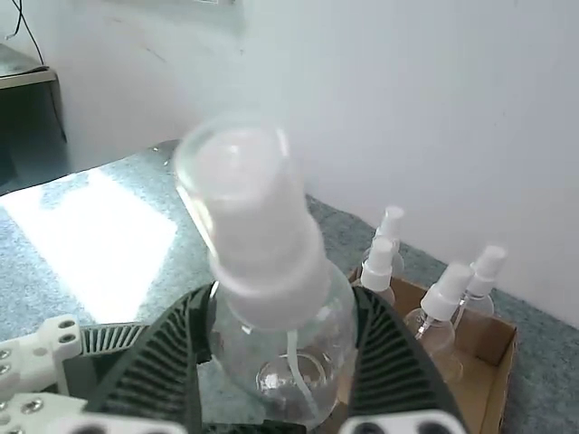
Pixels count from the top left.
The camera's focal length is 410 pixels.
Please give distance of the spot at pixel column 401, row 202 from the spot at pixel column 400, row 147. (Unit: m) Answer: approx. 0.074 meters
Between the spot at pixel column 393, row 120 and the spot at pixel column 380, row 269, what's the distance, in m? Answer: approx. 0.258 meters
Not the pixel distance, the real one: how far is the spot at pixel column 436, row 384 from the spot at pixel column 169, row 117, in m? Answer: approx. 0.832 meters
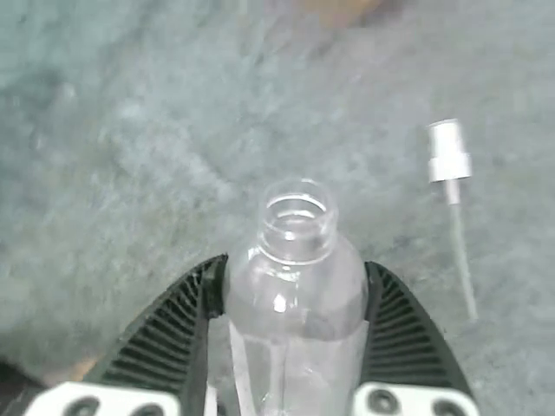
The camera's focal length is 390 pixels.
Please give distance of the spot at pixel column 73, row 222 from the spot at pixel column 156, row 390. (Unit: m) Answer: approx. 0.197 meters
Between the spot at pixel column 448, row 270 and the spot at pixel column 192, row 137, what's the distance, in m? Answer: approx. 0.207 meters
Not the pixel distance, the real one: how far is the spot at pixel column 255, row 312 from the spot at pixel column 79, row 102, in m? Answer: approx. 0.198 meters
